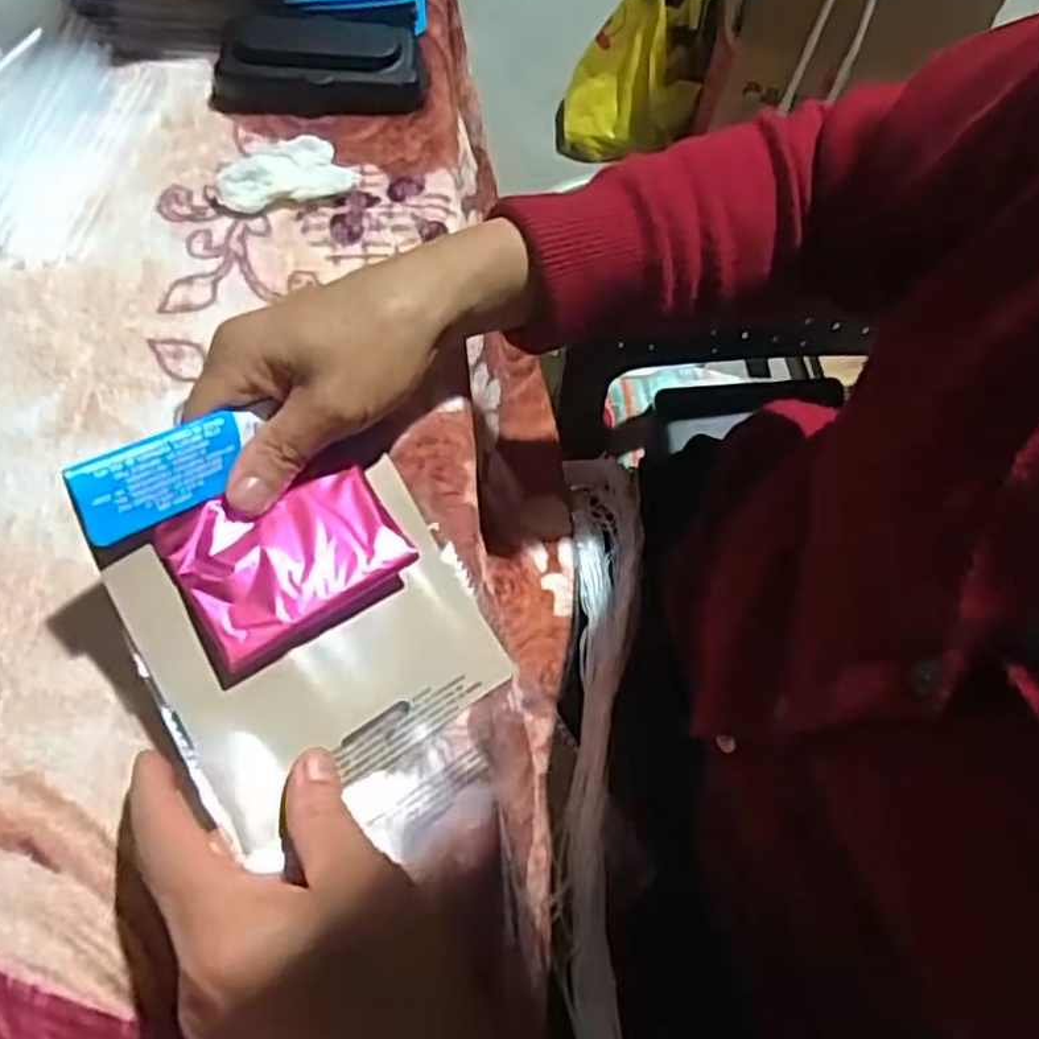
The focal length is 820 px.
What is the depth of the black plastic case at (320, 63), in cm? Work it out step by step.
Edges: (214, 65), (424, 63)
Physical size ≈ 11.3 cm
Apparent size = √((424 − 214)² + (65 − 63)²) = 210 px
Depth = focal length × physical size ÷ apparent size = 820 × 11.3 ÷ 210 = 44.1 cm
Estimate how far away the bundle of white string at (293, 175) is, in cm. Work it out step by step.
Edges: (213, 198), (353, 168)
Physical size ≈ 7.2 cm
Apparent size = √((353 − 213)² + (198 − 168)²) = 143 px
Depth = focal length × physical size ÷ apparent size = 820 × 7.2 ÷ 143 = 41.3 cm
